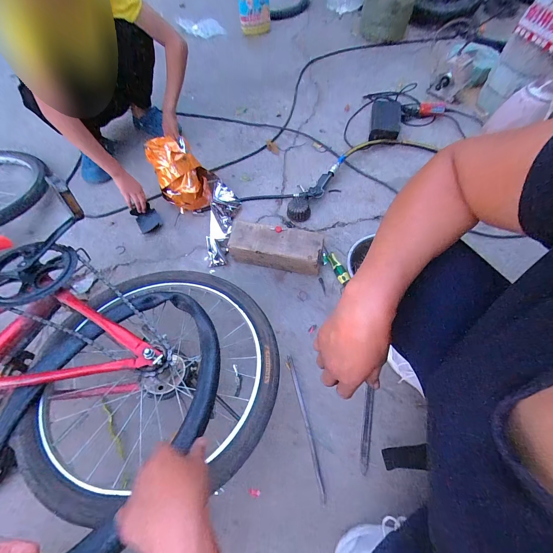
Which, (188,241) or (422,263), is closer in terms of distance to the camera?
(422,263)

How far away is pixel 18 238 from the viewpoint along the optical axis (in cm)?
84.5

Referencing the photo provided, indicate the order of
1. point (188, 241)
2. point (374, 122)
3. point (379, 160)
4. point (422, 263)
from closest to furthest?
point (422, 263), point (188, 241), point (379, 160), point (374, 122)

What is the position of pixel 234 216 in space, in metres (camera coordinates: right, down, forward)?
(-0.133, -0.189, 0.852)

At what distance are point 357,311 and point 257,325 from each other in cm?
34.9

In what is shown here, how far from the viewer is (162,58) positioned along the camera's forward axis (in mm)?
797

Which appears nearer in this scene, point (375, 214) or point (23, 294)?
point (23, 294)

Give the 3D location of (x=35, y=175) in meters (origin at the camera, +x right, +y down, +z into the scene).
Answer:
(-0.790, -0.330, 0.888)

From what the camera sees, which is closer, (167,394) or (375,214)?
(167,394)

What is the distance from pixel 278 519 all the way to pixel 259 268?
57.1 cm

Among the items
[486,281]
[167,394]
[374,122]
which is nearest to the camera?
[486,281]

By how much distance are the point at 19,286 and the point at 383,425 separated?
84.3 centimetres

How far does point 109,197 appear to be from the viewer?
35.49 inches

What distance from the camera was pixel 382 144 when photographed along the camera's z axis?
3.193ft

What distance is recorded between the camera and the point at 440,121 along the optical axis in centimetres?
103.2

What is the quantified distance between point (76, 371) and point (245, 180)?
0.722m

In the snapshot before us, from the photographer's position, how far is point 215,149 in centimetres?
97.8

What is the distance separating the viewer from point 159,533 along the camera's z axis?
9.01 inches

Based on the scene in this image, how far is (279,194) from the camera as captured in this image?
908 mm

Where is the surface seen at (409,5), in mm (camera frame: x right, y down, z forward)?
(617, -1251, 1255)

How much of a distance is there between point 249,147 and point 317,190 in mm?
334

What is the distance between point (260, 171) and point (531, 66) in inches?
36.66

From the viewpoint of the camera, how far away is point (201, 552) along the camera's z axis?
0.217 meters
